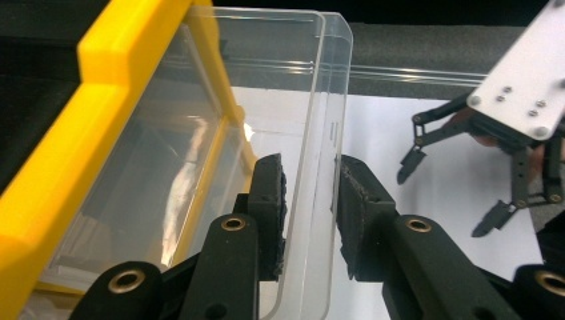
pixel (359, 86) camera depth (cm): 138.3
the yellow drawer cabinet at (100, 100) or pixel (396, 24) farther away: pixel (396, 24)
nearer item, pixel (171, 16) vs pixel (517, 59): pixel (171, 16)
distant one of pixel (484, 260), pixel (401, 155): pixel (401, 155)
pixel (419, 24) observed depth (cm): 149.6
